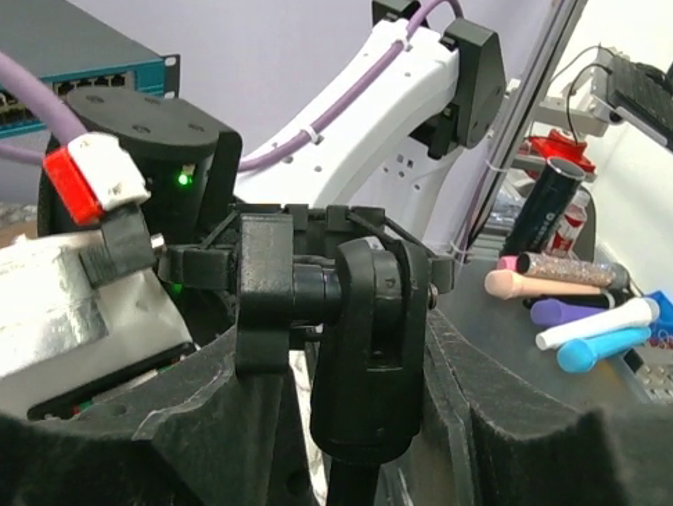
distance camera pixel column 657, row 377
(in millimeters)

The camera is 818 mm from pixel column 657, row 377.

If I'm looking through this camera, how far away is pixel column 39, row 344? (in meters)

About 0.120 m from the camera.

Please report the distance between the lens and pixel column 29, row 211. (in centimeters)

78.3 cm from the camera.

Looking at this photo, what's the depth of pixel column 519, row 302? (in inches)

35.4 in or so.

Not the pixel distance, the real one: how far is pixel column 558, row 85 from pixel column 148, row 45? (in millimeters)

I get 689 mm.

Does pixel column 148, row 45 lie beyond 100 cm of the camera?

no

